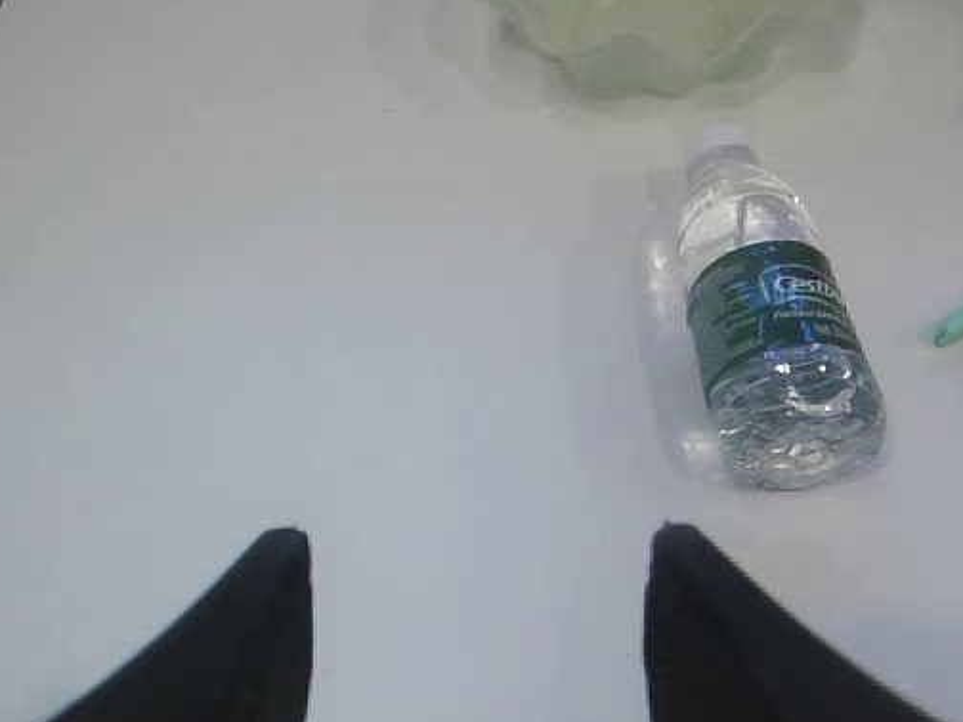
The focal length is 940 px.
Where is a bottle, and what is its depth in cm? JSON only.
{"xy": [791, 392], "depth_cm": 33.8}
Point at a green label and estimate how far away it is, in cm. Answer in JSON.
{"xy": [767, 297], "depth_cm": 36.1}
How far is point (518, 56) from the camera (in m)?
0.564
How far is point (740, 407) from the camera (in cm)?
34.8
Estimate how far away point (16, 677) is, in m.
0.351
